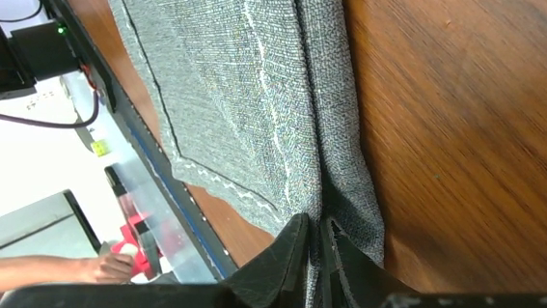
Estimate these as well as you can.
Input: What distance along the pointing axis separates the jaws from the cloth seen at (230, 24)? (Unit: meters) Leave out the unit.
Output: 0.067
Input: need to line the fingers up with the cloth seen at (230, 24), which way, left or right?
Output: left
